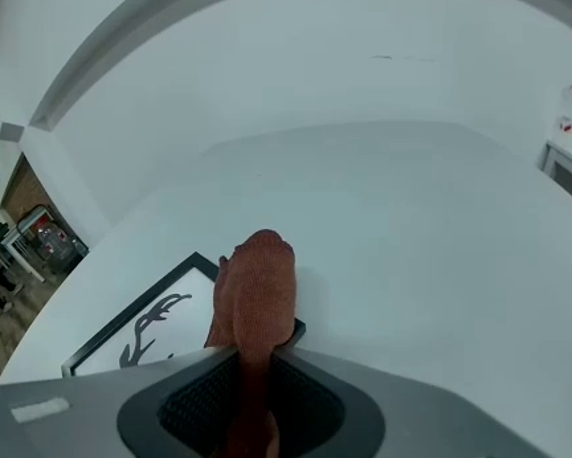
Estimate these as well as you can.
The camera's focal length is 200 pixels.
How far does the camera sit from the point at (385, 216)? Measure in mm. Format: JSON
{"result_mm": 244}
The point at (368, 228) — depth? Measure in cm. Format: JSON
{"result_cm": 23.2}
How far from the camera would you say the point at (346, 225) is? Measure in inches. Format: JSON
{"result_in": 9.5}
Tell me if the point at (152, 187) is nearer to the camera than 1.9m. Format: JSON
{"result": true}
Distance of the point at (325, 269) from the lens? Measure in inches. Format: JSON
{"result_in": 7.6}
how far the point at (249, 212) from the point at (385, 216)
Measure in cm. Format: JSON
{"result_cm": 18.9}
